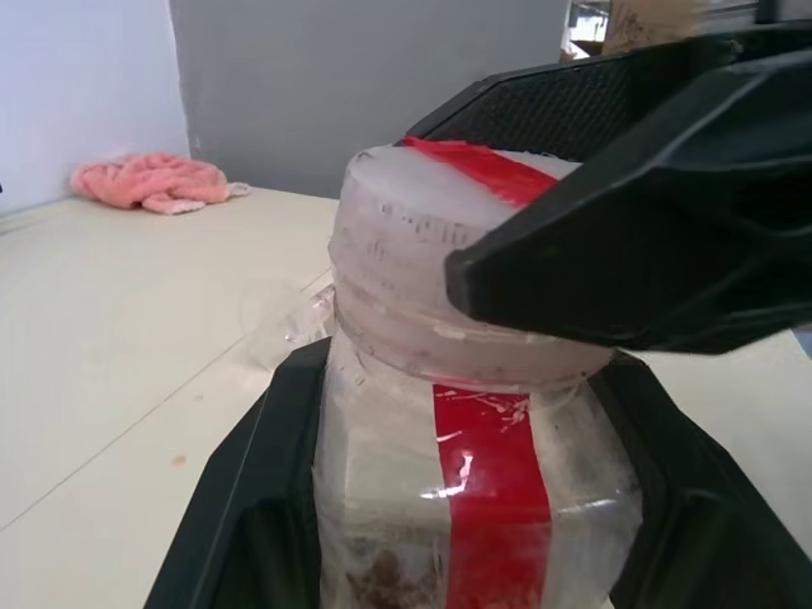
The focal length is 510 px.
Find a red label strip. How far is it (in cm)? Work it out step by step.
Location: (489, 462)
Edge pixels: (448, 498), (546, 493)
Size in the image = sqrt((546 - 448)^2 + (498 - 493)^2) = 98 px
Real size: about 1.1 cm
Depth = focal length * real size / size in the image = 510 * 1.1 / 98 = 5.7 cm
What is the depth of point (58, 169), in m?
0.633
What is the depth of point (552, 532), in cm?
5.6
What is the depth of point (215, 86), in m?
0.770
